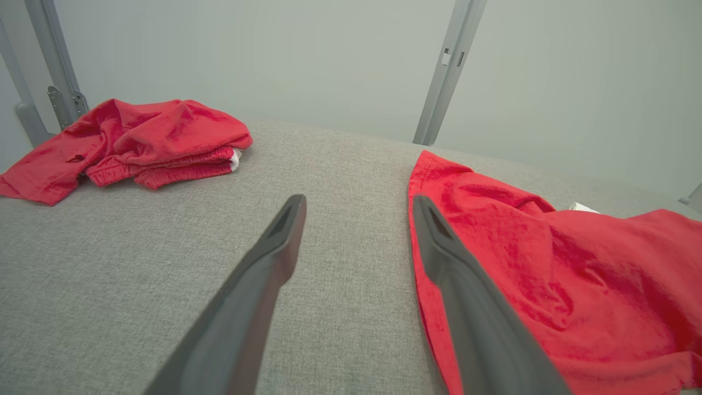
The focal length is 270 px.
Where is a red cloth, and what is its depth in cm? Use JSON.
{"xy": [162, 143], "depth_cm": 22.7}
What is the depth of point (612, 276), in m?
0.208
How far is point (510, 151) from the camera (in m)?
0.739
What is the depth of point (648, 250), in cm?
22.0
